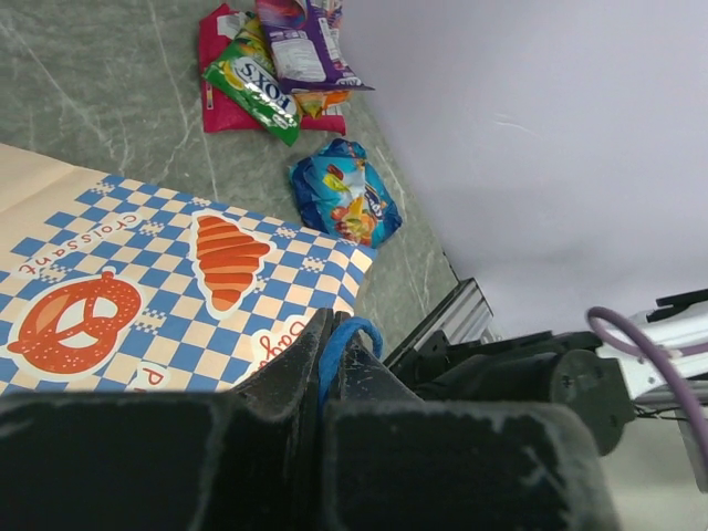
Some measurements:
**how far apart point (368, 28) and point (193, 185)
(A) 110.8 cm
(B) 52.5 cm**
B

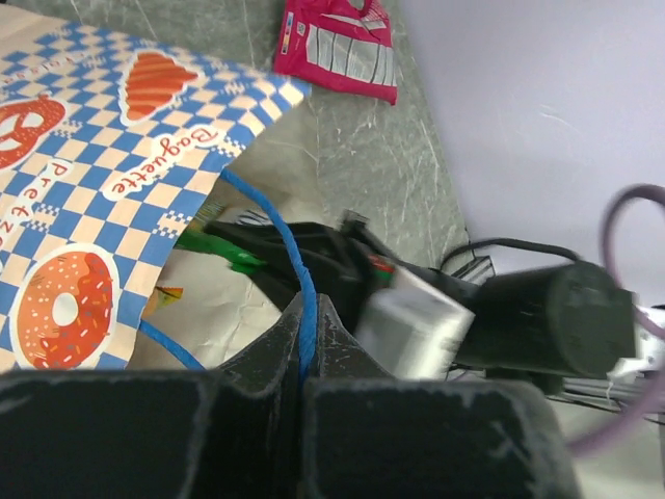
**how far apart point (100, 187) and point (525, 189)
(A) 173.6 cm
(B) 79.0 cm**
B

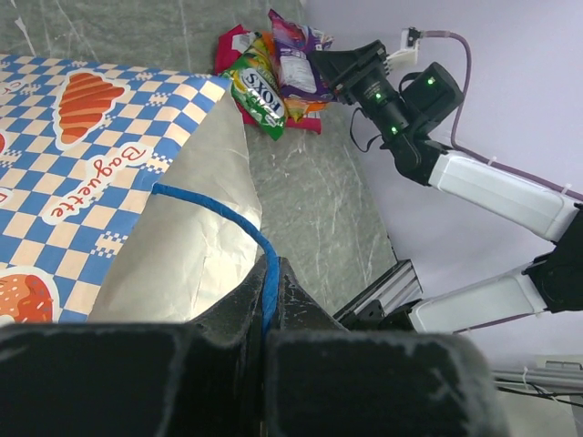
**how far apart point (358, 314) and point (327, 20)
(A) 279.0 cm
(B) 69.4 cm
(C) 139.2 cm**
B

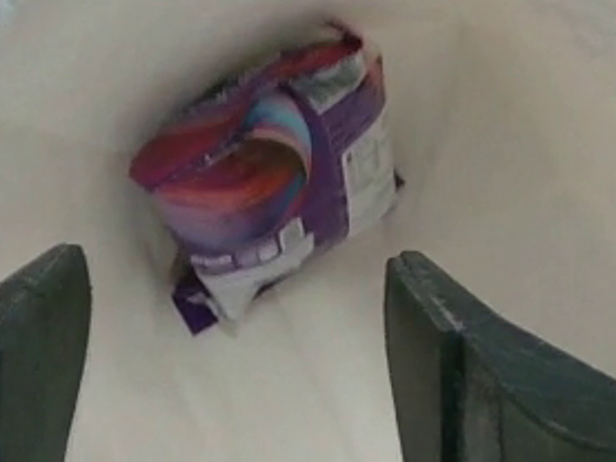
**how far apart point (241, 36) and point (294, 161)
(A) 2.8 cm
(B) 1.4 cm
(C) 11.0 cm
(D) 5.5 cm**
D

